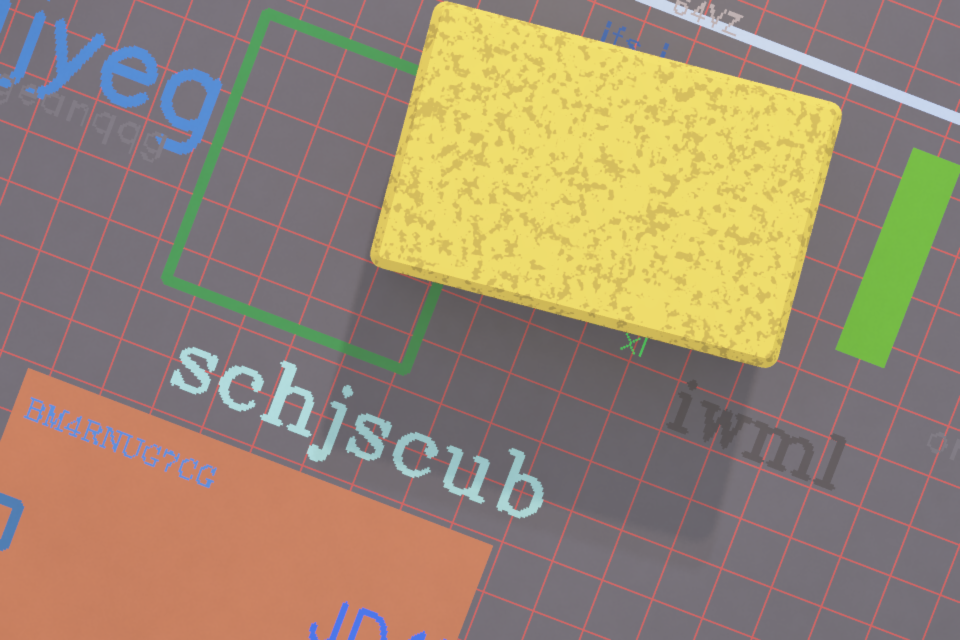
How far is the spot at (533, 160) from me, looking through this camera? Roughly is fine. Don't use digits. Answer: thirty-one centimetres
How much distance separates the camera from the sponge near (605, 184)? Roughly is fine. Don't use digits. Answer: thirty-one centimetres
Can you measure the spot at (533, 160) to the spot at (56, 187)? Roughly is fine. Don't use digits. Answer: eleven centimetres
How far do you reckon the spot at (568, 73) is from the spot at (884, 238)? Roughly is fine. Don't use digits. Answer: nine centimetres
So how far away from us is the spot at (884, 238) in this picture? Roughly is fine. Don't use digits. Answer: thirty-four centimetres
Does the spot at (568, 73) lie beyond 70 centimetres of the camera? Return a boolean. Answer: false
